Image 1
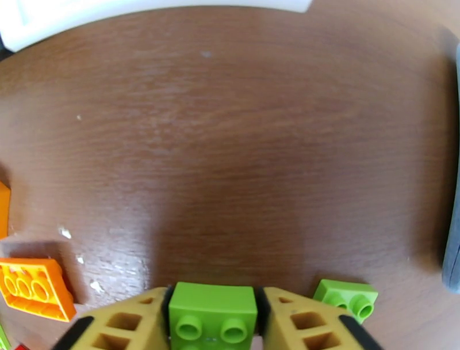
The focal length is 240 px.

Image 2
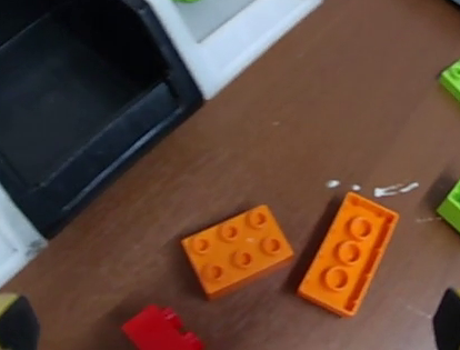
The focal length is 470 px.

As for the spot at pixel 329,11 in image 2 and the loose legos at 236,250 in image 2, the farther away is the spot at pixel 329,11 in image 2.
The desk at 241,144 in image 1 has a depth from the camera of 8.7 cm.
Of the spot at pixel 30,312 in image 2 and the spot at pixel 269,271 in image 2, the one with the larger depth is the spot at pixel 269,271 in image 2.
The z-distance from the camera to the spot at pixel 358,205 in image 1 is 8.8 cm.
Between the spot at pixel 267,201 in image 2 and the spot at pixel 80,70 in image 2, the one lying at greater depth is the spot at pixel 80,70 in image 2.
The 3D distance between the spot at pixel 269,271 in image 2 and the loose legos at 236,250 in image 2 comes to 2.3 cm.
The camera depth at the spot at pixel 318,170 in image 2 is 27.8 cm.
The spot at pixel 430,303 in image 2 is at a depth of 23.7 cm.
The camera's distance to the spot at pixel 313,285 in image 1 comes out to 9.2 cm.
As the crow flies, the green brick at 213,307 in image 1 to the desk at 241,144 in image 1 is 5.9 cm.
